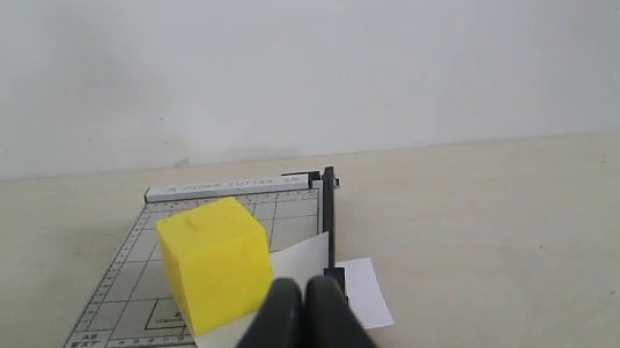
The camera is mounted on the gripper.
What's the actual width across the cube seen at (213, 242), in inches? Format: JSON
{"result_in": 2.8}
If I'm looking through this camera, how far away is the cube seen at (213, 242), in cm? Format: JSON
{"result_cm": 37.4}
